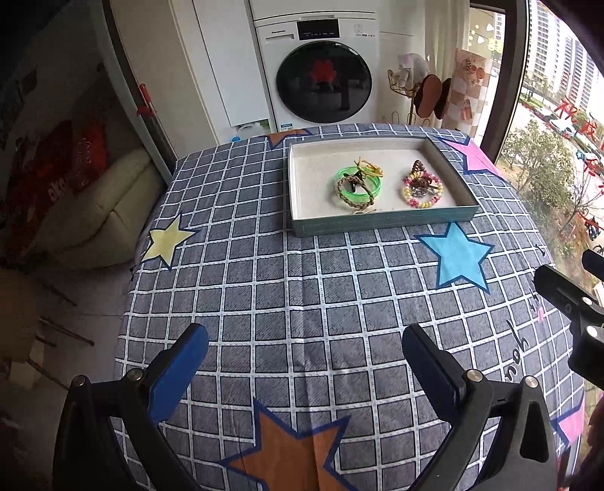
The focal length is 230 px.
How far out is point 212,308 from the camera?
0.29 metres

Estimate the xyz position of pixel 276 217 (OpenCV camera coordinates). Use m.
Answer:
(-0.044, -0.063, 0.359)

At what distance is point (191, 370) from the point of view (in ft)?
0.29

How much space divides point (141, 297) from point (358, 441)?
1.205ft

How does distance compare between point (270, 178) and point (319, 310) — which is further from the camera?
point (270, 178)

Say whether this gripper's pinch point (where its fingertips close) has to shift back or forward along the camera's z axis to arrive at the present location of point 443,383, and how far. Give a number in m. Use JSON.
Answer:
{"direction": "back", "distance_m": 0.064}

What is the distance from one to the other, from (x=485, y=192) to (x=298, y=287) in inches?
15.85

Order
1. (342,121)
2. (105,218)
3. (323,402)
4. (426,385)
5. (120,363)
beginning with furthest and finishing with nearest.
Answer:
(342,121) > (105,218) > (120,363) > (323,402) > (426,385)

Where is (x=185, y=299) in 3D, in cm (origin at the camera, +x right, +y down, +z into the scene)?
(-17.1, 5.9, 29.9)

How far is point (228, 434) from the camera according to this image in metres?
0.20

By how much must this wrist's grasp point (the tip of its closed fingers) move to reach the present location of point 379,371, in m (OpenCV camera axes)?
(0.082, 0.088, 0.092)

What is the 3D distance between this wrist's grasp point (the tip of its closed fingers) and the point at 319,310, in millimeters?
144

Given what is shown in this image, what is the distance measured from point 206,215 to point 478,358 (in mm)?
469

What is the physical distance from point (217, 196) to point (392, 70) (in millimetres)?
1191

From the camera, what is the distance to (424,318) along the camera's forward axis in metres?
0.25

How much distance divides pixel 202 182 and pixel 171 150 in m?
0.64

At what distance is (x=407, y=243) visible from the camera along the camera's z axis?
30.5cm

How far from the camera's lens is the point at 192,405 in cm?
21.7

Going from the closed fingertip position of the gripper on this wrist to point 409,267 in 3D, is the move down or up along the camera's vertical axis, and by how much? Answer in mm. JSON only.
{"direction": "up", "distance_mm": 22}

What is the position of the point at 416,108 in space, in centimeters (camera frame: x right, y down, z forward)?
(55.1, -74.0, 87.8)

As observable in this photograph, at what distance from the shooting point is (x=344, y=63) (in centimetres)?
86.2

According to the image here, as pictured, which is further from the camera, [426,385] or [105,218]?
[105,218]

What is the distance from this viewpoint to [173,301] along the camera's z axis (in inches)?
11.80

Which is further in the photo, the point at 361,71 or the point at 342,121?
the point at 342,121

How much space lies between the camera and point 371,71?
90.4 cm

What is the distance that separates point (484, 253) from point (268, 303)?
0.33m

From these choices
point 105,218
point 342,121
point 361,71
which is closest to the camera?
point 105,218
